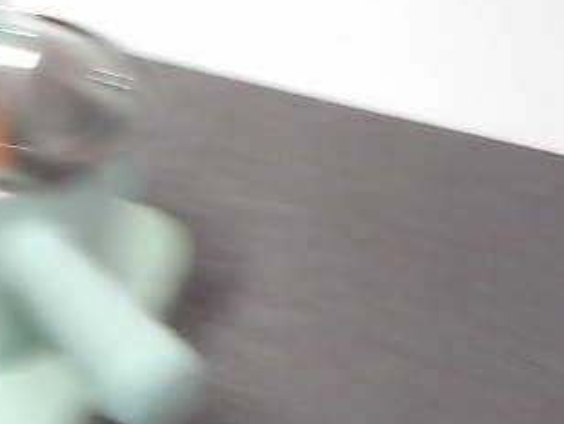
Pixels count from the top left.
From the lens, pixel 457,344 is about 46.8 centimeters away.
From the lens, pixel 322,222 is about 55.2 centimeters away.
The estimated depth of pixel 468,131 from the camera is 71.6 centimeters.
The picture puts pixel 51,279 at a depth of 26.6 centimeters.
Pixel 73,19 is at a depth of 74.5 centimeters.
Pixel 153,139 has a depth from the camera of 60.9 centimeters.
